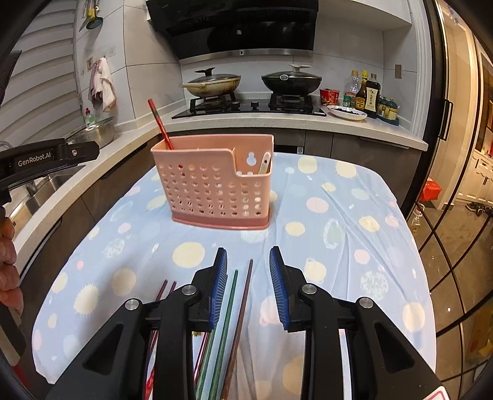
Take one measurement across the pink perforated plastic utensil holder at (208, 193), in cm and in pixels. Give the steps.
Actual size ~ 15.8 cm
Opposite edges: (212, 134), (212, 227)
Apparent size = 227 - 134 = 93 px
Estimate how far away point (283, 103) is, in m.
0.883
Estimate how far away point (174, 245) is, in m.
0.299
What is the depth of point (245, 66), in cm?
101.5
